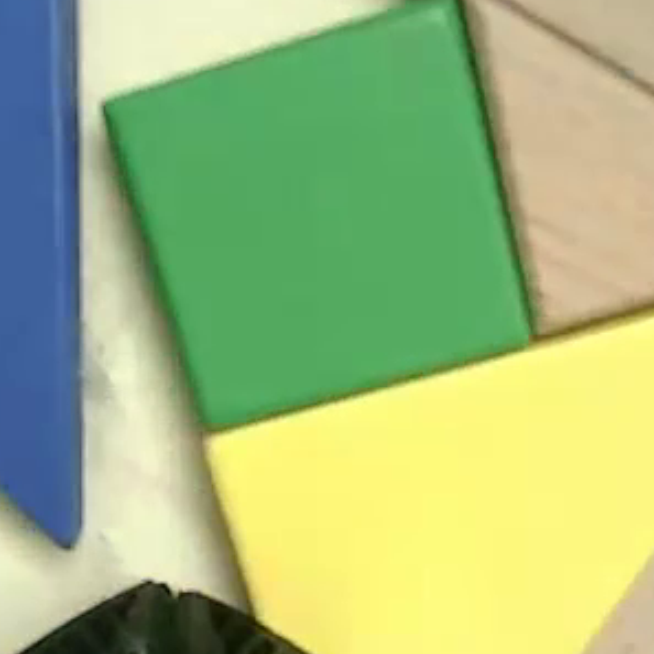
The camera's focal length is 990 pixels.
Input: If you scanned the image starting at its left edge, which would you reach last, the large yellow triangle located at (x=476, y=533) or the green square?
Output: The large yellow triangle.
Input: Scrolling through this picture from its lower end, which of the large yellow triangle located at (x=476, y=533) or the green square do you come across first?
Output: The large yellow triangle.
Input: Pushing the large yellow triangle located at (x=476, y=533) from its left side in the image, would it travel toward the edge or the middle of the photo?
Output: The edge.
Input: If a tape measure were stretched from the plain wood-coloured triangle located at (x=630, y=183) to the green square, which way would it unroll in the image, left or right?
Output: Left.
